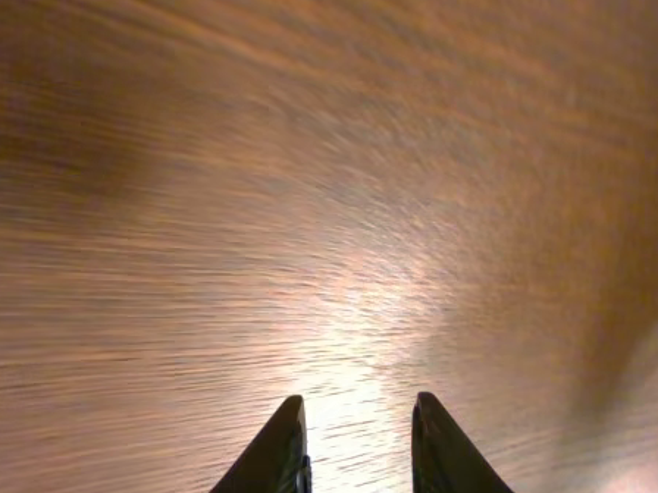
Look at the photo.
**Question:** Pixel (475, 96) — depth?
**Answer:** 0.14 m.

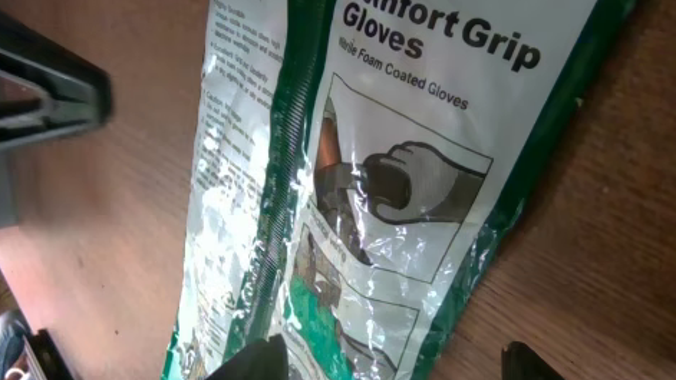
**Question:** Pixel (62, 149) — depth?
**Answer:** 0.39 m.

